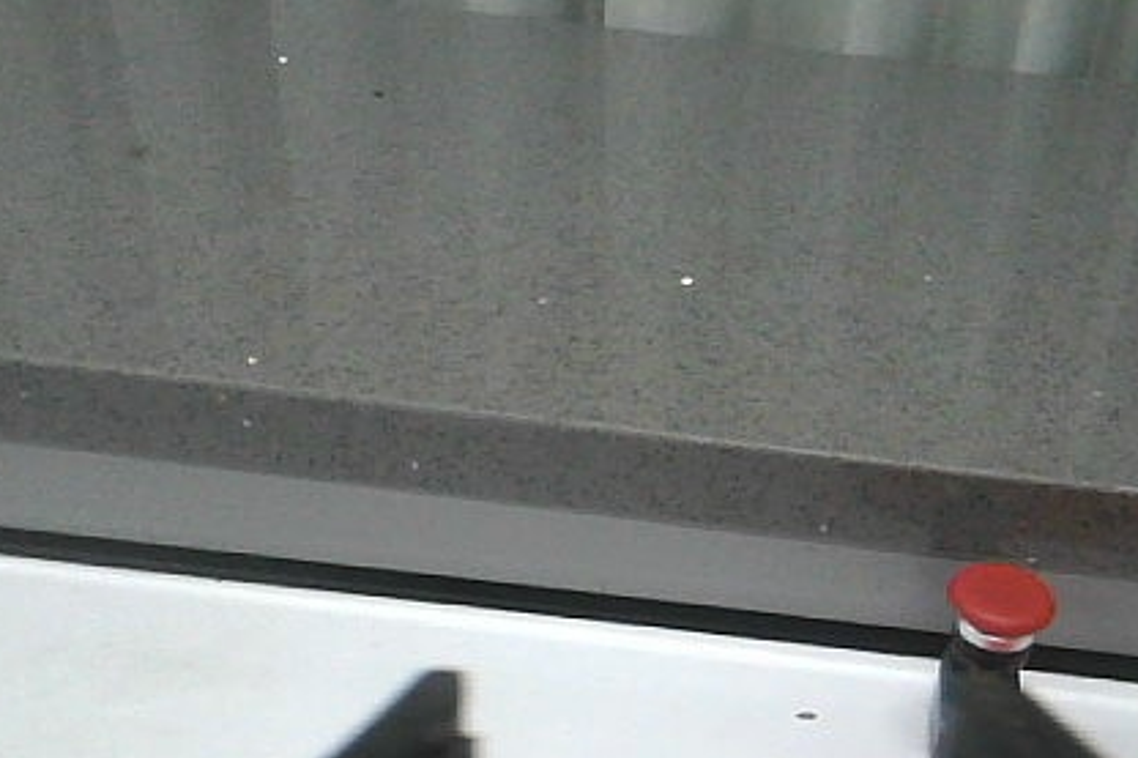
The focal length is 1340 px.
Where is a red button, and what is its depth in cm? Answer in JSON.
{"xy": [1002, 600], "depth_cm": 49.1}
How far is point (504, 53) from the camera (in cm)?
102.2
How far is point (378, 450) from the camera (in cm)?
55.0
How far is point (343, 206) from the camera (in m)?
0.72
